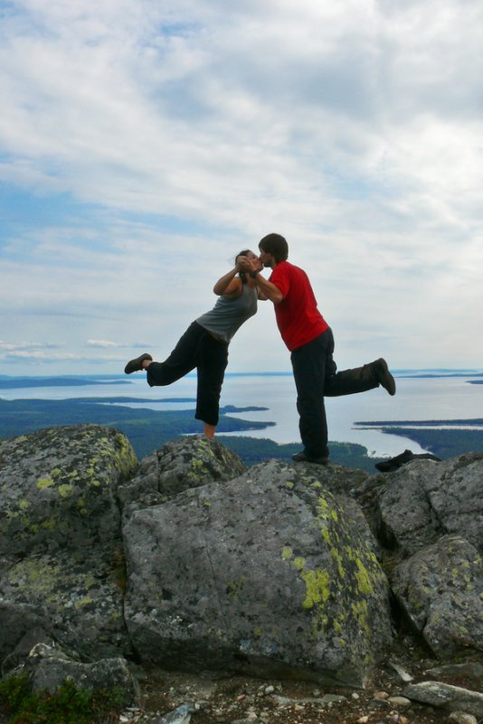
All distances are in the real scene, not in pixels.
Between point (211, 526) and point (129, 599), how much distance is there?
51.5 inches

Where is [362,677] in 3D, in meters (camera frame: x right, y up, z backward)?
(1.30, -3.39, -6.17)

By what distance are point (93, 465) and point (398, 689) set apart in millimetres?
5013

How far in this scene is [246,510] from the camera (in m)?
7.09

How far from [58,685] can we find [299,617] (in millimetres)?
2544

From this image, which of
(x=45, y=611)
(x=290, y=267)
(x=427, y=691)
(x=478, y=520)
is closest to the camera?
(x=427, y=691)

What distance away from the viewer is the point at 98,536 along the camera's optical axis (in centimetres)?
830

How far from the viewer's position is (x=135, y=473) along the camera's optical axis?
31.4 feet

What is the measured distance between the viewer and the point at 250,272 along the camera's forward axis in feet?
33.6

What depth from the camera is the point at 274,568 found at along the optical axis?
21.2 feet

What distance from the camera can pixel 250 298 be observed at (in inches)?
425

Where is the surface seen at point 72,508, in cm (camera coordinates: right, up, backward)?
(-242, -210, -826)

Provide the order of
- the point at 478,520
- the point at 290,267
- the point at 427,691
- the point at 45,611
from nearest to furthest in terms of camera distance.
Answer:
1. the point at 427,691
2. the point at 45,611
3. the point at 478,520
4. the point at 290,267

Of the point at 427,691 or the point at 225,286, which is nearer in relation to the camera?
the point at 427,691

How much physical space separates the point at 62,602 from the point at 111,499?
1598 mm

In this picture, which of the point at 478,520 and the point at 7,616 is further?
the point at 478,520

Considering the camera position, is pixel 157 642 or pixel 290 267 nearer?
pixel 157 642

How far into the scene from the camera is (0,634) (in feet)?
23.6

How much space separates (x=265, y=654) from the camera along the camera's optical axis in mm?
6168

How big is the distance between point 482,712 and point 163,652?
11.0 feet

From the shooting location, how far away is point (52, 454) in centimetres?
882

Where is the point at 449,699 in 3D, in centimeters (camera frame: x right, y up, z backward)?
(205, -333, -568)

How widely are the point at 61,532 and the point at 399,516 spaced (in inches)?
207
